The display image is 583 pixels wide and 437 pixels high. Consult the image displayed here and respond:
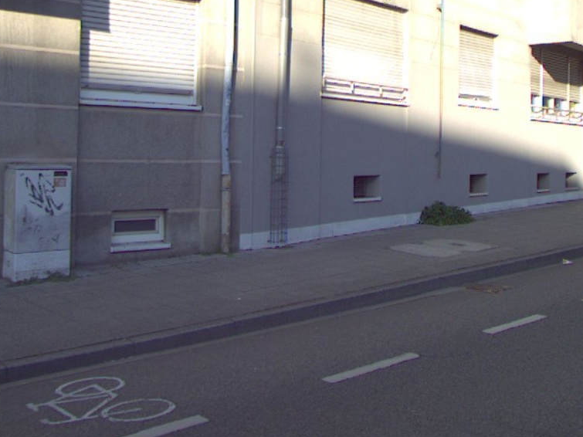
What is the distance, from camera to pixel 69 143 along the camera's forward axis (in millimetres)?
8010

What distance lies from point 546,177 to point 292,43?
9.16m

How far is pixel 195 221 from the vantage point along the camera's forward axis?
9.29m

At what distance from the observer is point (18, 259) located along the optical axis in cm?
742

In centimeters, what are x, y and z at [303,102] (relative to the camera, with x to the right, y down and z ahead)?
(16, -152, 1040)

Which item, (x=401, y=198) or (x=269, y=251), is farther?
(x=401, y=198)

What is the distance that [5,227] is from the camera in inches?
298

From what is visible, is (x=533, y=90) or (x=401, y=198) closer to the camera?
(x=401, y=198)

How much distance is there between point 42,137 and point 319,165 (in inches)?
165

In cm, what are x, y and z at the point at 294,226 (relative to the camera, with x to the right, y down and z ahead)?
(2, 10, 1042)

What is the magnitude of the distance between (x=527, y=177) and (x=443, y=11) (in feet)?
15.0

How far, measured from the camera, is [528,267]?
9839 mm

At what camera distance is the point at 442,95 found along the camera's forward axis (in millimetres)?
13187

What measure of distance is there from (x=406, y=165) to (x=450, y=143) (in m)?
1.45

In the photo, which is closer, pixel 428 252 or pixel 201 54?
pixel 201 54

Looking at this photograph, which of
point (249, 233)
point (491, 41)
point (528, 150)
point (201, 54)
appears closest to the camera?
point (201, 54)

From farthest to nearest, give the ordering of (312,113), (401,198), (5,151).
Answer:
(401,198) > (312,113) > (5,151)

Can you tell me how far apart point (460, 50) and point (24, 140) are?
8515 mm

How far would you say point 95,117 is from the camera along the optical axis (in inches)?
325

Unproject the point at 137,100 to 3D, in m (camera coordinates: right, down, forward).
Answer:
(-1.77, -1.30, 8.62)

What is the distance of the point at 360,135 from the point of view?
37.8 feet

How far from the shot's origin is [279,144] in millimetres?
9953

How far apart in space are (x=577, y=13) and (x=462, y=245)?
744cm
